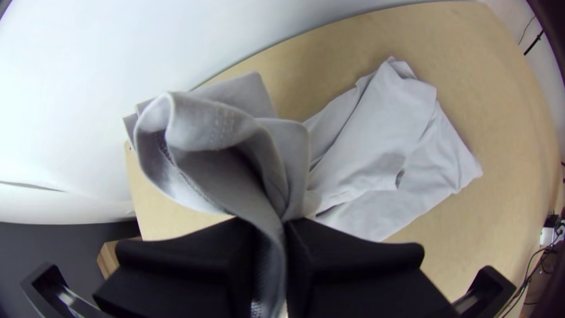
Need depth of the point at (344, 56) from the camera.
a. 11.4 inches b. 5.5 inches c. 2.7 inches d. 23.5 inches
a
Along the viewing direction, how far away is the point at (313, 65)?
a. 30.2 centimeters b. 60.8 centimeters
a
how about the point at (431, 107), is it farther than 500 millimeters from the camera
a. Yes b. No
b
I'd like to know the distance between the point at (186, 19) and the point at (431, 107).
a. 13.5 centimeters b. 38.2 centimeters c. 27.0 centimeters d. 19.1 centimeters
b
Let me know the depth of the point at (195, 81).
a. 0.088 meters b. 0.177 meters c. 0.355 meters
c
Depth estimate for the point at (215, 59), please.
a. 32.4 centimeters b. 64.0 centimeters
a
